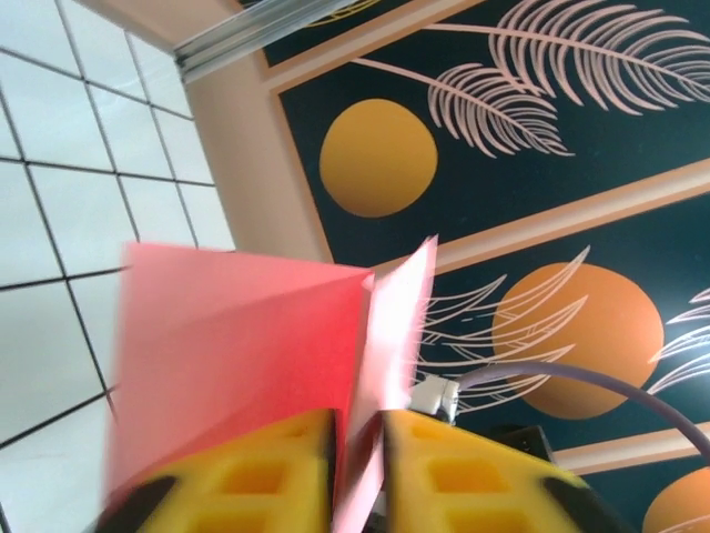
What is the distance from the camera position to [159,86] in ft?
1.894

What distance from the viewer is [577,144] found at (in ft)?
2.009

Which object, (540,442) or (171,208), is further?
(171,208)

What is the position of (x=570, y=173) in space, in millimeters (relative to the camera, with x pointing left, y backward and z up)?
(-309, -618, 135)

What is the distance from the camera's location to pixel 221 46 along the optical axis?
684 mm

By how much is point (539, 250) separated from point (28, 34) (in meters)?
0.644

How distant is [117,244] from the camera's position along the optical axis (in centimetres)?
42.2

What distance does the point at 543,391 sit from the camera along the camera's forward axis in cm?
65.8

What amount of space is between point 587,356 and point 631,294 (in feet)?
0.355

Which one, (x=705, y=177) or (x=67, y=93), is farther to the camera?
(x=705, y=177)

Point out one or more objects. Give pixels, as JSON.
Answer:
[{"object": "paper", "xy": [244, 355]}]

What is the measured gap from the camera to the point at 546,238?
0.633m

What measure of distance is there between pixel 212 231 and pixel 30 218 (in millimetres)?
261

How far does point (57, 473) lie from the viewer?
11.99 inches

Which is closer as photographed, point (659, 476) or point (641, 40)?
point (641, 40)

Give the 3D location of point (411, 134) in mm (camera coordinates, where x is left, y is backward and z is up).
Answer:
(-87, -661, 202)

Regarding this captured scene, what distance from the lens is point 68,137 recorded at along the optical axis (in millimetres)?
404

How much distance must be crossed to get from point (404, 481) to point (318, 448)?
1.6 cm
